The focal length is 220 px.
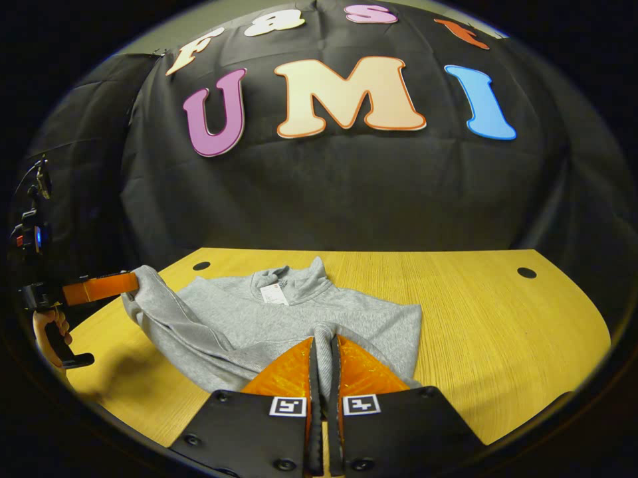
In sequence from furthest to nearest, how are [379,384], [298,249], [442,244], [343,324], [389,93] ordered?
1. [298,249]
2. [442,244]
3. [389,93]
4. [343,324]
5. [379,384]

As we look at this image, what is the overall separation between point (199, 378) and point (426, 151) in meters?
0.636

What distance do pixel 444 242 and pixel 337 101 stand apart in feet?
1.658

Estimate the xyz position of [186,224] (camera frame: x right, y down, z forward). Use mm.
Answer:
(-494, -66, 681)

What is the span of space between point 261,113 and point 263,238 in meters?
0.416

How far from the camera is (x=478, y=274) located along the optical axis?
36.2 cm

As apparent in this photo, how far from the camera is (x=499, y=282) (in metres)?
0.314

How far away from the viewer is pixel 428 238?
0.517 m

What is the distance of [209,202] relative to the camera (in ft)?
2.035

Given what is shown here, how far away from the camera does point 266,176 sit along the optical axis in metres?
0.545

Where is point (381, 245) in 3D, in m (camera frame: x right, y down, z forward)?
(0.167, 0.019, 0.555)

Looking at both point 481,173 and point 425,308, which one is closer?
point 425,308

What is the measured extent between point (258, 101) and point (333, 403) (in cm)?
67.2

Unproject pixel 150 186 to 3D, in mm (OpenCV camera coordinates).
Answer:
(-702, -255, 647)

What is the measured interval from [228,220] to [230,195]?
93 millimetres

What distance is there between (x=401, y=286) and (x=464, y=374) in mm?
238

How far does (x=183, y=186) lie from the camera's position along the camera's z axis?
619 millimetres

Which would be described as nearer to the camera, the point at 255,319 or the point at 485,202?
the point at 255,319

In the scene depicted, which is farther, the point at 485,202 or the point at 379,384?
the point at 485,202

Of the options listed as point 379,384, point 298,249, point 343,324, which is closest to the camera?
point 379,384

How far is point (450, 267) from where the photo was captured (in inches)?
16.43

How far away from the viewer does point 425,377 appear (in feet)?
0.571

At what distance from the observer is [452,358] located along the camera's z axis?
188 millimetres
